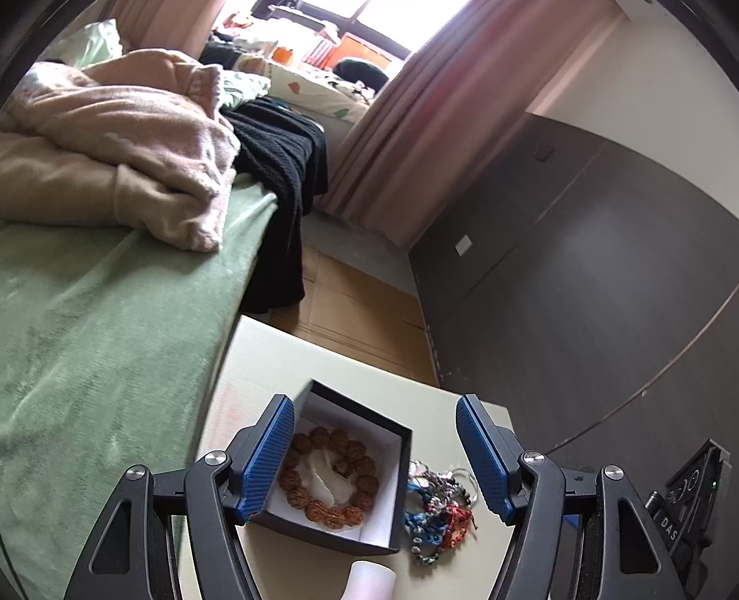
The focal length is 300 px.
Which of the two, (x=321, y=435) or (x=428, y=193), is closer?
(x=321, y=435)

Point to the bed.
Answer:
(81,323)

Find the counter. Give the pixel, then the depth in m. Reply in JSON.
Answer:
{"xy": [269, 367], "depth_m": 0.270}

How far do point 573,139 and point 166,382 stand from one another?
4.754ft

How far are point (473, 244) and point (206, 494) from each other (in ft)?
4.46

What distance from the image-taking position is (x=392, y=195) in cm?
150.4

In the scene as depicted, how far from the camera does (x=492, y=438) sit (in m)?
0.08

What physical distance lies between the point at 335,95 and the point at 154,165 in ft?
4.32

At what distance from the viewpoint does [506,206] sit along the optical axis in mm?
1161

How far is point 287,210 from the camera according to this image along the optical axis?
23.73 inches

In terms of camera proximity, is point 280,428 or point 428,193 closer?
point 280,428

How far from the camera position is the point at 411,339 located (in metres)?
1.22

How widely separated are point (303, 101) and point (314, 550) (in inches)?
64.46

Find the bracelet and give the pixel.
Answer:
[318, 509]

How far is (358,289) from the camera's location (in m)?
1.26

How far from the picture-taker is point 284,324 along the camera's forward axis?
90.9cm

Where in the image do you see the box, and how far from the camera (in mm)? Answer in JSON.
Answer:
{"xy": [371, 548], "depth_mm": 146}

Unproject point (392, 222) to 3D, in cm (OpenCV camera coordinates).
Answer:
(12.5, -43.4, 161.8)

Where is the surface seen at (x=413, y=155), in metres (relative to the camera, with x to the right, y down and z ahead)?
(0.220, -0.729, 1.360)

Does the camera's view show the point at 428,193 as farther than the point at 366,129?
Yes

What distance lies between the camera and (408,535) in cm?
21.2
